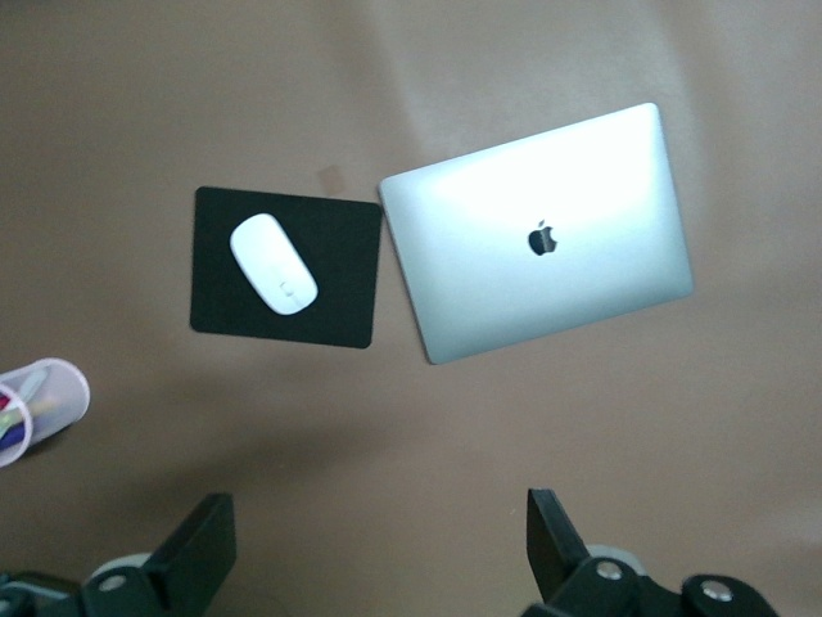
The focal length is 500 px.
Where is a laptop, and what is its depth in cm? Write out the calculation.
Position in the image: (534, 237)
Opposite edges: (404, 274), (676, 196)
Span in the image = √((676 − 404)² + (274 − 196)²) = 283 px
Physical span ≈ 30.4 cm
Depth = focal length × physical span ÷ span in the image = 500 × 30.4 ÷ 283 = 53.7 cm
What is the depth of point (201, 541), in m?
0.127
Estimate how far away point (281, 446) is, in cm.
57.8
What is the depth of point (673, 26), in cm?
51.1
